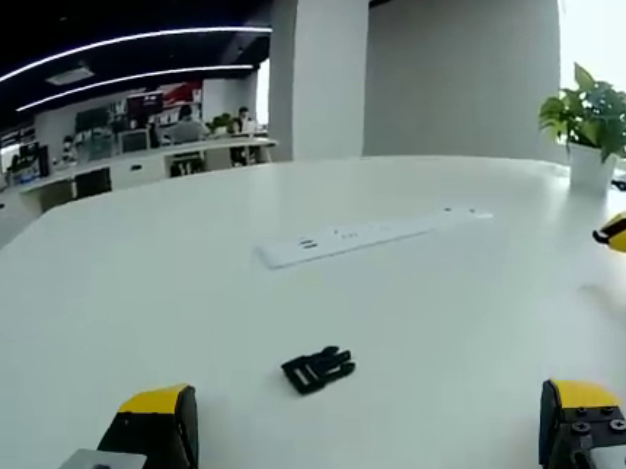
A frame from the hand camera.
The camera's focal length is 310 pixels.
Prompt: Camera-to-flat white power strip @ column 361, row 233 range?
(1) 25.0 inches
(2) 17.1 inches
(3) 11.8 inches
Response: 3

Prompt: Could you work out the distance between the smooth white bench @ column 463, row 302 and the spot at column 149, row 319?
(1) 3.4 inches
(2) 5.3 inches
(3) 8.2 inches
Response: 3

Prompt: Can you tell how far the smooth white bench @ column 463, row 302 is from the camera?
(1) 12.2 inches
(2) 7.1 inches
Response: 2

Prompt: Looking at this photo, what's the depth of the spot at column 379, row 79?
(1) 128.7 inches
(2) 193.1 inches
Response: 1

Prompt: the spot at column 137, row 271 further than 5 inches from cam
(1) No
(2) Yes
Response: 2

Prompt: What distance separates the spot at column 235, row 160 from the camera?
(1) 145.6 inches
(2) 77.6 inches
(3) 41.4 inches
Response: 1

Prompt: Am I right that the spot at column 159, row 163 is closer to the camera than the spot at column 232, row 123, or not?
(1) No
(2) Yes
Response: 2

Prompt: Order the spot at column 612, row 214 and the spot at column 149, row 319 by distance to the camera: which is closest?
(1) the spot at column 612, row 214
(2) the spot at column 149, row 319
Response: 2

